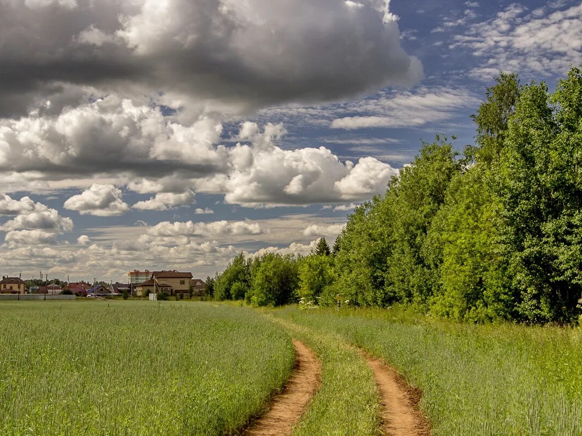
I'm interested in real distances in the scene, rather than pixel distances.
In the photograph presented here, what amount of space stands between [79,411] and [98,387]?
1.96 metres

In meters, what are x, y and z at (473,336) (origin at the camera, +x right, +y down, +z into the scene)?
(6.82, 4.49, 22.34)

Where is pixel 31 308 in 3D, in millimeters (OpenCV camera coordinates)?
(-24256, 8508, 51060)

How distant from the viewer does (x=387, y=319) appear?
37654 millimetres

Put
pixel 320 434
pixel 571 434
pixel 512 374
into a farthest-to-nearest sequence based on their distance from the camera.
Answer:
pixel 512 374 > pixel 320 434 > pixel 571 434

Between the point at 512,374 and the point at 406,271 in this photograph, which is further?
the point at 406,271

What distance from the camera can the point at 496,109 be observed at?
48.0 m

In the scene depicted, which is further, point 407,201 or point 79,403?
point 407,201

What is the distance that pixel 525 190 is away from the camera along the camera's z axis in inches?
1093

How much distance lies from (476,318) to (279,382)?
1836cm

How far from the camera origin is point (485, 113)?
4856 cm

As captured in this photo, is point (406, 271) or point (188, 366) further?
point (406, 271)

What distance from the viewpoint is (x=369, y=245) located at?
164 feet

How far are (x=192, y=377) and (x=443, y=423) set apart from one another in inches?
246

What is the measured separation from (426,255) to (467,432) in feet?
97.7

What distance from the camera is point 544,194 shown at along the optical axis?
2758 centimetres

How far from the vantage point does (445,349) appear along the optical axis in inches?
735

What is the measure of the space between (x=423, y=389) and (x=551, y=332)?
7.45 meters

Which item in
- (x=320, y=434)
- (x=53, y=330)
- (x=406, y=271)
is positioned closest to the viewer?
(x=320, y=434)

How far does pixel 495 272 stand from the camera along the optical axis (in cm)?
2996

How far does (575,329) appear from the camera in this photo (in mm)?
20715

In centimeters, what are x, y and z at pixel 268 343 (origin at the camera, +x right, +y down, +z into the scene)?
(-93, 490, 2214)

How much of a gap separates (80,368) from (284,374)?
6.14 m
